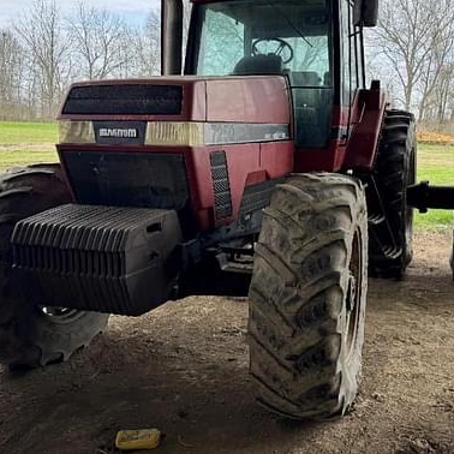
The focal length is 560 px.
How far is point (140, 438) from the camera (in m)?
2.47
